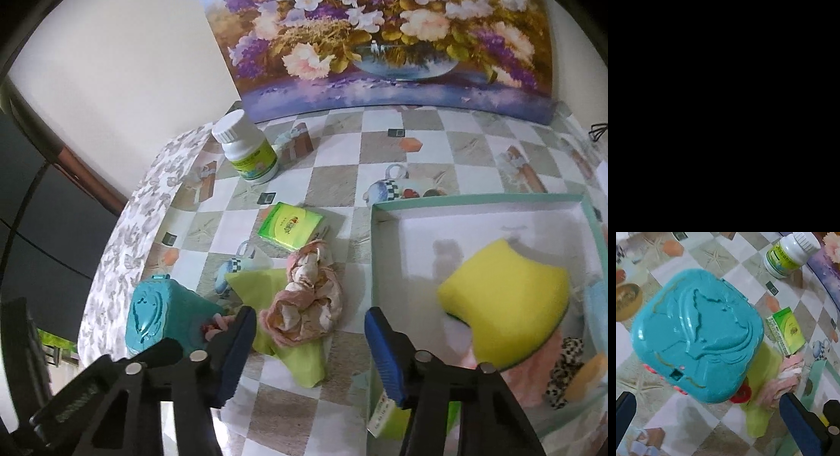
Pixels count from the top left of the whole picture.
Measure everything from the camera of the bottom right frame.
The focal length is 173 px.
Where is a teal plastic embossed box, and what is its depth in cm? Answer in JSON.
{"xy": [698, 333], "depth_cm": 10.4}
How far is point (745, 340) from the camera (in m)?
0.115
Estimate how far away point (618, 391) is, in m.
0.155
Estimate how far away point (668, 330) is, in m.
0.099
